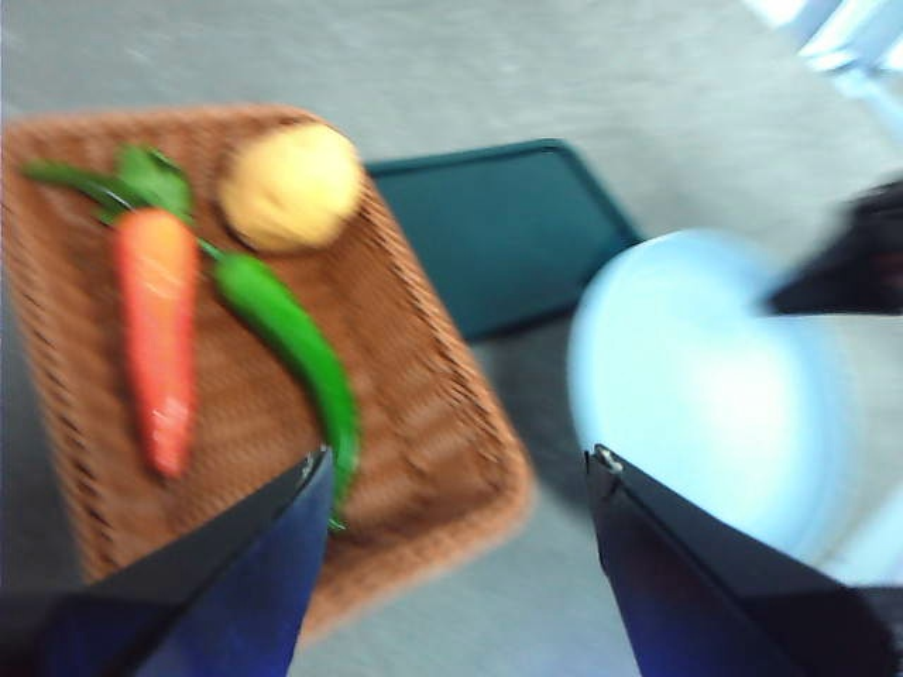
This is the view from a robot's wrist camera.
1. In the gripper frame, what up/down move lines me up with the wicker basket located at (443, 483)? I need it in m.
Move the gripper 0.130m down.
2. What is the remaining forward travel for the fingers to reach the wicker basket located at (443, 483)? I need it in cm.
20.2cm along the approach axis.
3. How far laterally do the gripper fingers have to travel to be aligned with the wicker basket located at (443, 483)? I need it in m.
Should be 0.011m left.
